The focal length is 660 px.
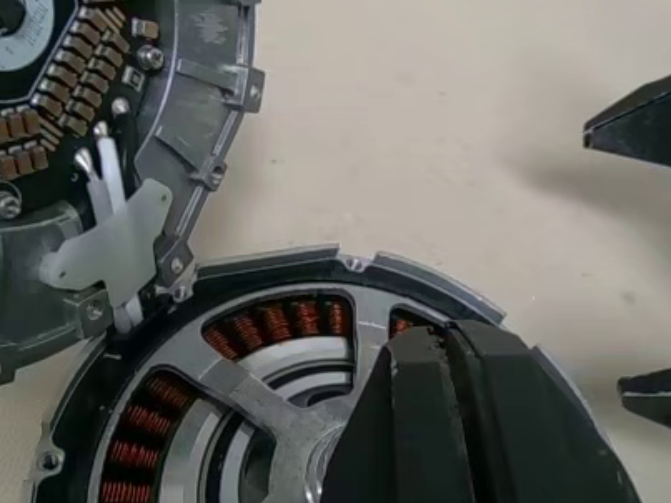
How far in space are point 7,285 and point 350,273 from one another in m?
0.06

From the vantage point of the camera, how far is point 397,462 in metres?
0.07

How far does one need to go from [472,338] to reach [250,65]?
62 mm

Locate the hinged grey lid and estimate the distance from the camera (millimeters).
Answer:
(20, 99), 89 millimeters

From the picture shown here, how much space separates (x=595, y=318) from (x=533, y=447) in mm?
107

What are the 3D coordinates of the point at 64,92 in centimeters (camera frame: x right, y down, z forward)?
(-3.8, -2.2, 9.3)

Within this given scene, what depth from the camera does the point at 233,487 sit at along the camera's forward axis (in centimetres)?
10.4

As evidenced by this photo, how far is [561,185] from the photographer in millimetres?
191

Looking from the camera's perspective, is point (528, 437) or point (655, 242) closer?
point (528, 437)

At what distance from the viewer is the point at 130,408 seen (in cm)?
10.3

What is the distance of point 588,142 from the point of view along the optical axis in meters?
0.17

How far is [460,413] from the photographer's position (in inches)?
2.92

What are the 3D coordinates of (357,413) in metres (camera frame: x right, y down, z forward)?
(0.003, 0.021, 0.082)

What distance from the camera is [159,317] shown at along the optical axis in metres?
0.11

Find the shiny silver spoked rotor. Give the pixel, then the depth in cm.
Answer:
(235,450), 10.7 cm

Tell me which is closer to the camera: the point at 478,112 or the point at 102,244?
the point at 102,244

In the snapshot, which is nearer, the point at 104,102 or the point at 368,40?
the point at 104,102

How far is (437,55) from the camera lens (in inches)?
8.22

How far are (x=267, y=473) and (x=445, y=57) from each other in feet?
0.49
